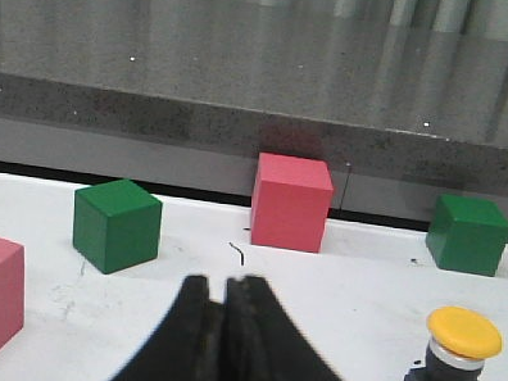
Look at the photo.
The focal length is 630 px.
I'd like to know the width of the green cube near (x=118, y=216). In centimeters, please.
~6.4 cm
